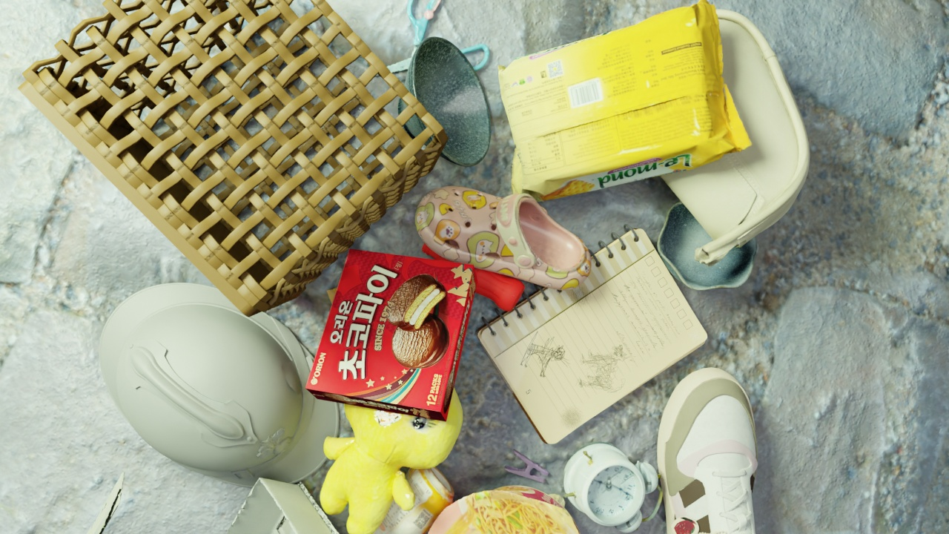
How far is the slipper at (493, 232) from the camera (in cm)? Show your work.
Opposite edges: (415, 213), (591, 260)
Real size across the view ≈ 19.2 cm
Apparent size = sqrt((591 - 415)^2 + (260 - 213)^2) = 182 px
Focal length ≈ 680 px
Distance from the camera = focal length * real size / apparent size = 680 * 19.2 / 182 = 71.7 cm
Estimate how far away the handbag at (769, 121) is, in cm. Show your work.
Opposite edges: (766, 40), (697, 260)
Real size across the view ≈ 25.2 cm
Apparent size = sqrt((766 - 697)^2 + (260 - 40)^2) = 231 px
Distance from the camera = focal length * real size / apparent size = 680 * 25.2 / 231 = 74.2 cm
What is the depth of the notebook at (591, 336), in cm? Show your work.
Opposite edges: (510, 388), (677, 283)
Real size across the view ≈ 22.3 cm
Apparent size = sqrt((677 - 510)^2 + (388 - 283)^2) = 197 px
Distance from the camera = focal length * real size / apparent size = 680 * 22.3 / 197 = 77.0 cm
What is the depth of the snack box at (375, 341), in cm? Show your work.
Opposite edges: (406, 255), (376, 409)
Real size across the view ≈ 15.6 cm
Apparent size = sqrt((406 - 376)^2 + (409 - 255)^2) = 157 px
Distance from the camera = focal length * real size / apparent size = 680 * 15.6 / 157 = 67.6 cm
